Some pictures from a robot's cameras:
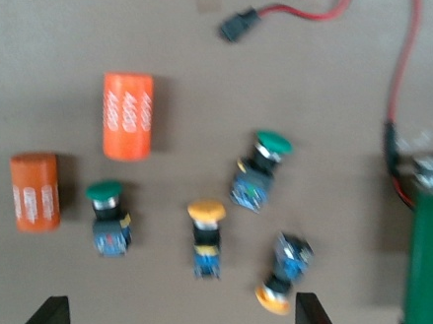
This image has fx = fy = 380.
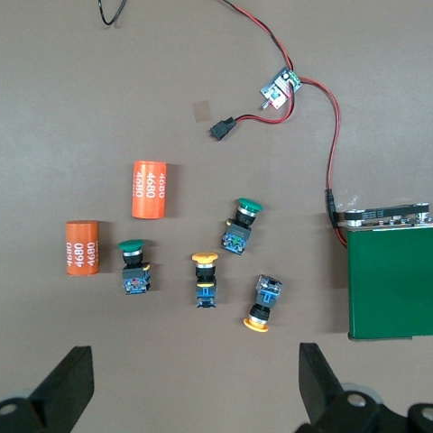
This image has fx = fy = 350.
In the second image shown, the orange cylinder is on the left.
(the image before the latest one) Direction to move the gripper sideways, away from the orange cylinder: right.
